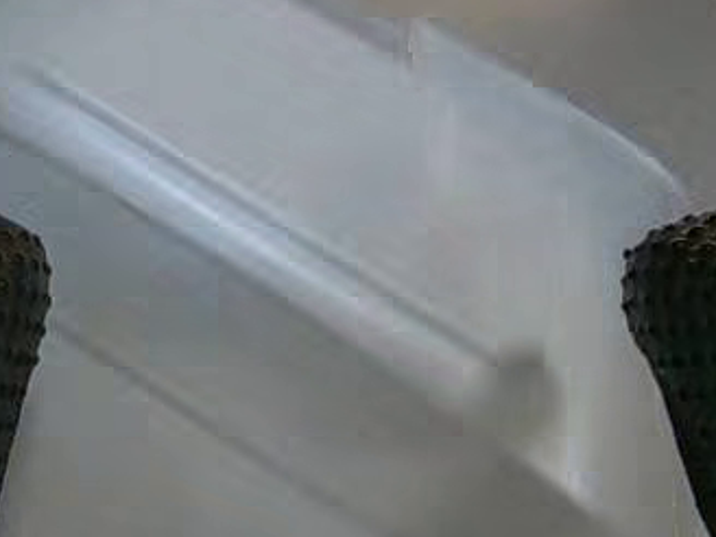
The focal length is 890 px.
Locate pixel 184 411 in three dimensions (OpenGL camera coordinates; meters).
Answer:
(-0.025, -0.020, -0.128)

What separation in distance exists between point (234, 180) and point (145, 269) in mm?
20

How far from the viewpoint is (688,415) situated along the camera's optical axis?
9.2 centimetres

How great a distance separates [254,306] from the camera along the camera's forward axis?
0.430ft

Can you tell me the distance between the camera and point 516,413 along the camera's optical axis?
0.446ft

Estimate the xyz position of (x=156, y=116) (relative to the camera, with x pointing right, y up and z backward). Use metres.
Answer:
(-0.032, 0.024, -0.138)

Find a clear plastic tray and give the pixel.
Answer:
[247,217]

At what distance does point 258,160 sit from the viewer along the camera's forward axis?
140 millimetres

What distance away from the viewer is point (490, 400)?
13.3cm

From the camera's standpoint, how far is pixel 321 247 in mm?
131

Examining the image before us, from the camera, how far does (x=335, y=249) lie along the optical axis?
13.3cm

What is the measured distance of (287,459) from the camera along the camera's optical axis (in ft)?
0.425
